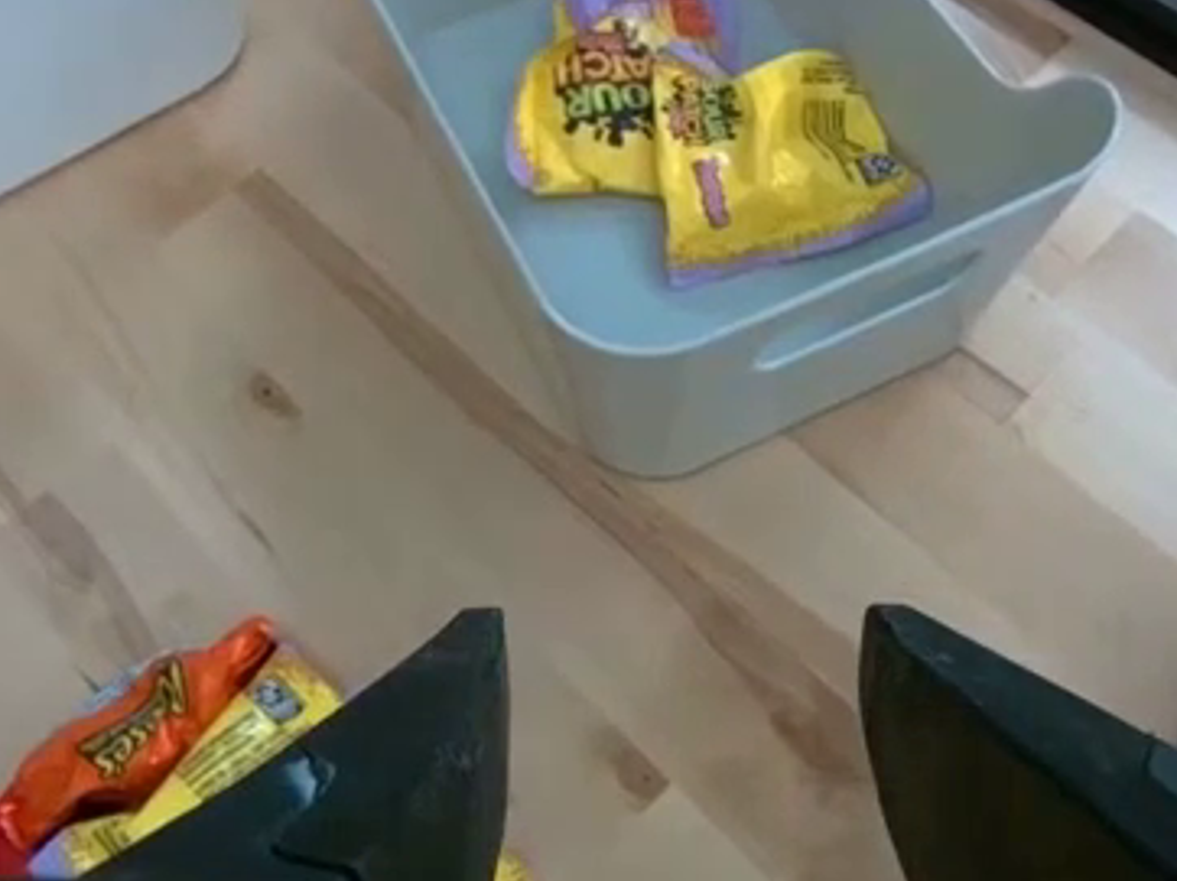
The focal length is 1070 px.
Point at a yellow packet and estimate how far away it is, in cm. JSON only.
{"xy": [788, 183], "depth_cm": 29.6}
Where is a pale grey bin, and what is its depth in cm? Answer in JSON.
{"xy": [700, 365], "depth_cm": 22.0}
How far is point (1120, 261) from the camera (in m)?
0.309
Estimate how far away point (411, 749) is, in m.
0.074
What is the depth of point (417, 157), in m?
0.333
